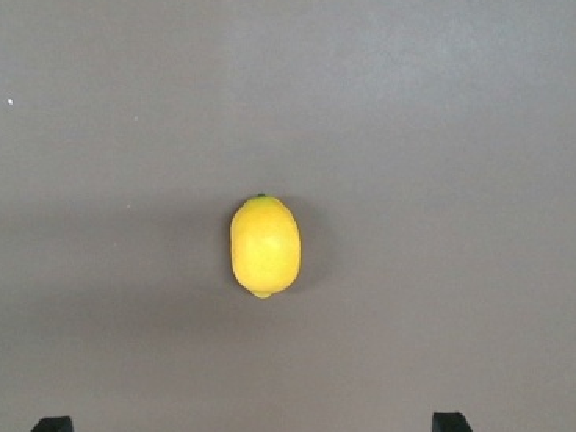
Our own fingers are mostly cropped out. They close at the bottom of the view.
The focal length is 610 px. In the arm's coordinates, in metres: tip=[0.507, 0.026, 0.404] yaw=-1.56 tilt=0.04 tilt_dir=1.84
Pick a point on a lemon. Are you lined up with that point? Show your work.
Lemon: pixel (263, 226)
Going straight down, the gripper lands at: (294, 218)
Gap right in the image ~ -0.026 m
Gap up in the image ~ -0.003 m
Image right, in the arm's axes = (cos(yaw), sin(yaw)) = (cos(-1.56), sin(-1.56)) = (0.011, -1.000)
Image up, in the arm's axes = (-sin(yaw), cos(yaw)) = (1.000, 0.011)
Move = gap right * image right + gap up * image up = -0.026 * (0.011, -1.000) + (-0.003) * (1.000, 0.011) = (-0.003, 0.026) m
New position = tip + move = (0.507, 0.026) + (-0.003, 0.026) = (0.504, 0.052) m
Length of the move = sqrt((-0.003)**2 + 0.026**2) = 0.026 m
Lined up (within 0.02 m)? 0.026 >= 0.02, so no
